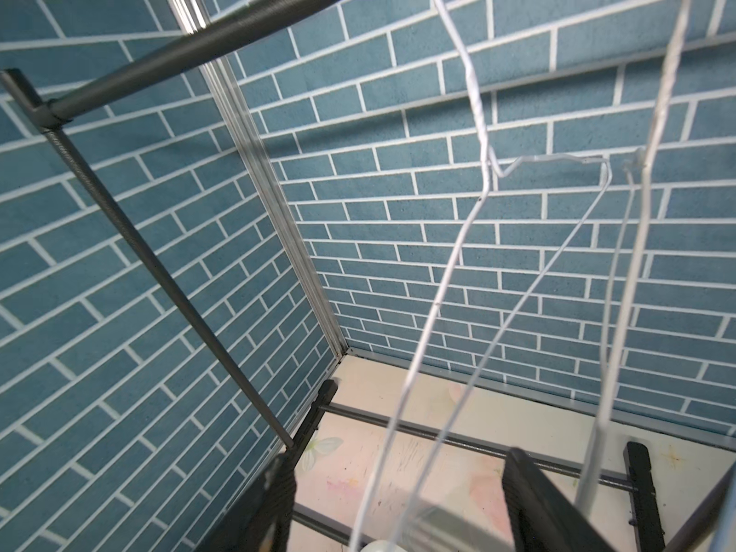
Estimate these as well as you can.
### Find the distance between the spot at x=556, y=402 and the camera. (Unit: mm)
~558 millimeters

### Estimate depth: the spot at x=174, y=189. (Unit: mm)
~510 millimeters

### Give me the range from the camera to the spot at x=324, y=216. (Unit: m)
~0.629 meters

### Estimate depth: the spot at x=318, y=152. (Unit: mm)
~550 millimeters

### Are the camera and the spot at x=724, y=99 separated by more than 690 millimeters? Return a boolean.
False

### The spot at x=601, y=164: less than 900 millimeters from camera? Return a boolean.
True

